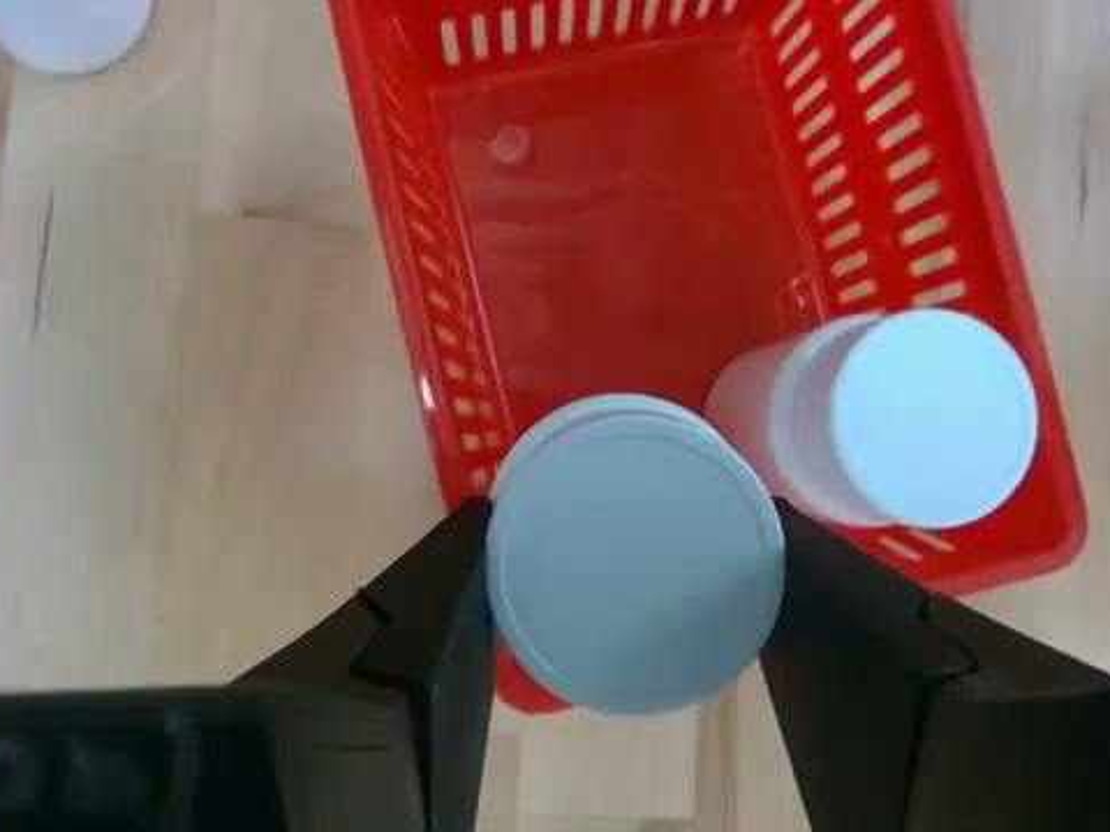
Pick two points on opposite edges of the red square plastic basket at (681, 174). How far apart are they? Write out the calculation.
Physical span ≈ 11.9 cm
Opposite edges: (396, 295), (1030, 295)
Span in pixels = 1030 − 396 = 634 px
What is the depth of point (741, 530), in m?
0.088
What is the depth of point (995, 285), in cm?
14.5
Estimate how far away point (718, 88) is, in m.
0.194
